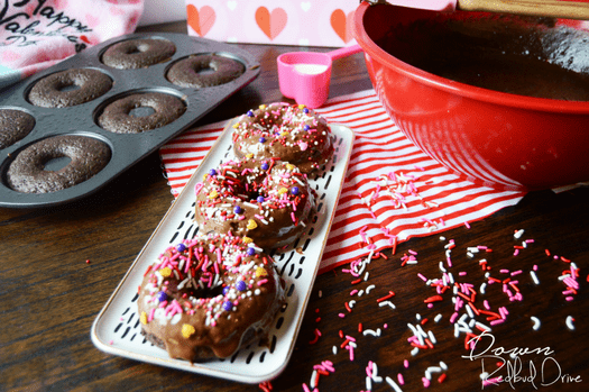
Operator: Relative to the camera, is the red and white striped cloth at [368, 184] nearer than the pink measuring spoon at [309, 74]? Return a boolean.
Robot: True
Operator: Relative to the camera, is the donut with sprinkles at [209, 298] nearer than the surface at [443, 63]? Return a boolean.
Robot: True
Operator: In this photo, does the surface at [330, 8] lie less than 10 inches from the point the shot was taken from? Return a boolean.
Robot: False
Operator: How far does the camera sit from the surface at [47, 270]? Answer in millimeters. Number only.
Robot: 337
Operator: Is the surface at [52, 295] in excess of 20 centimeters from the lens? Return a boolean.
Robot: True
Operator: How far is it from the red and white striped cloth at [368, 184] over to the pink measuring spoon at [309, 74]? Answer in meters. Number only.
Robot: 0.129
